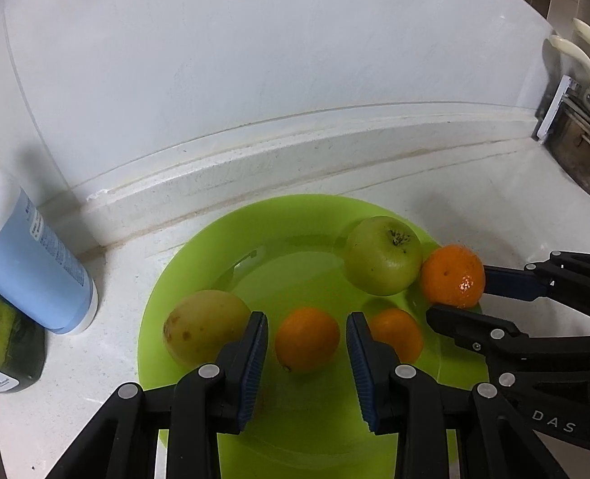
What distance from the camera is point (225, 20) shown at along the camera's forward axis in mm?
136

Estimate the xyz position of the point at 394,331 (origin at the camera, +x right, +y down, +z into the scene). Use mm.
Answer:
(53, 49, 135)

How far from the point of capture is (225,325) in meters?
0.122

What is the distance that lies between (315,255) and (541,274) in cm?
15.4

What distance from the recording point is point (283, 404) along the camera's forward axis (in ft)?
0.446

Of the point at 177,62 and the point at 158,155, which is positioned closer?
the point at 177,62

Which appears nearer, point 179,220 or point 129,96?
point 129,96

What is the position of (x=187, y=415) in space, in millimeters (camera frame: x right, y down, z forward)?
(-28, 44, 57)

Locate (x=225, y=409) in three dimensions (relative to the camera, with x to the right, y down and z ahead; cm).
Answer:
(-2.0, 4.7, 6.6)

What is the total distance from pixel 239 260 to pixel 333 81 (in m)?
0.164

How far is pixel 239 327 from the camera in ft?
0.411

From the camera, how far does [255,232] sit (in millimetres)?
198

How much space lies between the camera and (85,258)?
201mm

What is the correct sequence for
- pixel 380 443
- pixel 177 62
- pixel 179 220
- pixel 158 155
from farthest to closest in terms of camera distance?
pixel 179 220, pixel 158 155, pixel 177 62, pixel 380 443

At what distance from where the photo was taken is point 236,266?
18.7 centimetres

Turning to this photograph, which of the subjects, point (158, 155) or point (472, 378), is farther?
point (158, 155)

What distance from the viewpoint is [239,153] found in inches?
8.42

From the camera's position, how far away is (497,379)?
7.5 cm

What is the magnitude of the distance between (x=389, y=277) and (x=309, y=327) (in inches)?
2.41

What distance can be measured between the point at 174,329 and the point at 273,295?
7.5 centimetres

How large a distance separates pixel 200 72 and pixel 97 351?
0.210 meters

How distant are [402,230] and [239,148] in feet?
0.466

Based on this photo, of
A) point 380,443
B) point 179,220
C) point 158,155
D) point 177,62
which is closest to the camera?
point 380,443
